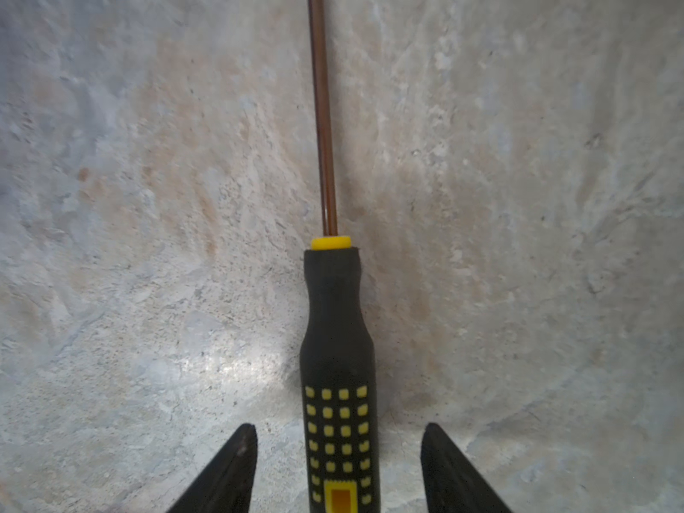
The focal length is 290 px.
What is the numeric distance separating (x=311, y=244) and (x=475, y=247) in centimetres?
5.6

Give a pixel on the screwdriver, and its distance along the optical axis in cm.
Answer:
(337, 355), 8.7 cm

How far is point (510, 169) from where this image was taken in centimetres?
9.5

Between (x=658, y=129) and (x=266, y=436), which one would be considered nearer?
(x=658, y=129)

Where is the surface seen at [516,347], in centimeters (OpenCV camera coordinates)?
(6.2, 3.0, 10.2)

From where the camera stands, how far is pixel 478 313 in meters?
0.101

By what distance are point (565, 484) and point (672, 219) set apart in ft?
0.310

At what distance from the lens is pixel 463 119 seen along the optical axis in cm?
9.4

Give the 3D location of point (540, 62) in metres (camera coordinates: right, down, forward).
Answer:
(0.061, -0.056, 0.090)

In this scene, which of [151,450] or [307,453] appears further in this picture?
[151,450]

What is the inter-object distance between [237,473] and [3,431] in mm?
142

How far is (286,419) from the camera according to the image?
114 millimetres

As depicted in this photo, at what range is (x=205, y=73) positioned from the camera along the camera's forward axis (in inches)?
3.93

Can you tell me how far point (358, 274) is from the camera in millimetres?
93

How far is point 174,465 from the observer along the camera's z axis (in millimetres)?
122

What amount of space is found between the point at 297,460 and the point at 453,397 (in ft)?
0.221

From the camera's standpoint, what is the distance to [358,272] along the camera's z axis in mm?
93
